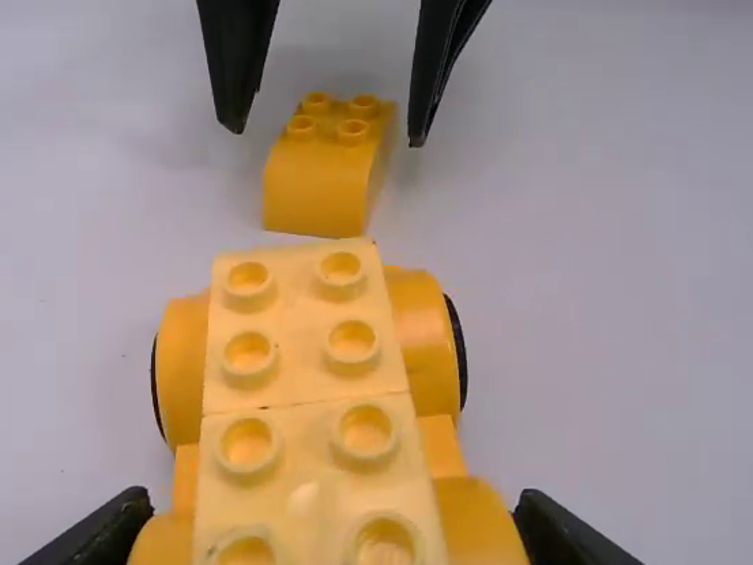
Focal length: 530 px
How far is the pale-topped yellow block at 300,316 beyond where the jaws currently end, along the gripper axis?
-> 1.1 cm.
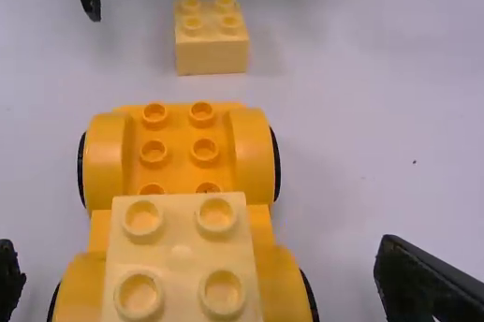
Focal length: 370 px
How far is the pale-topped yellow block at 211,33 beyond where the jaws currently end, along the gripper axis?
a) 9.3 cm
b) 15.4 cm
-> a) 9.3 cm
